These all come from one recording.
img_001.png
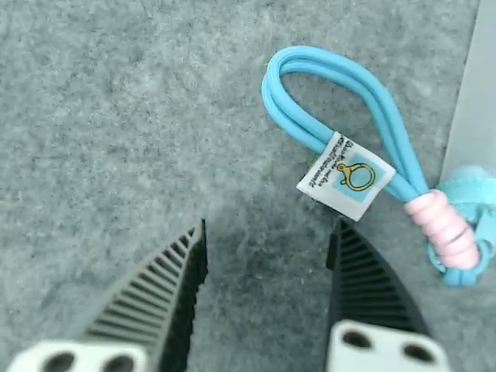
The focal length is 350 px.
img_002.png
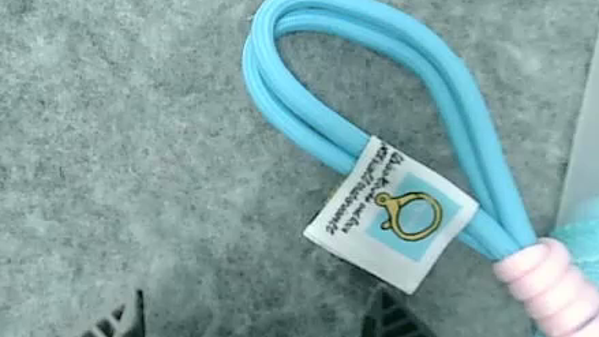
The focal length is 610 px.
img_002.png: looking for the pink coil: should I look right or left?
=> right
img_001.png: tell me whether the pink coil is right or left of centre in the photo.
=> right
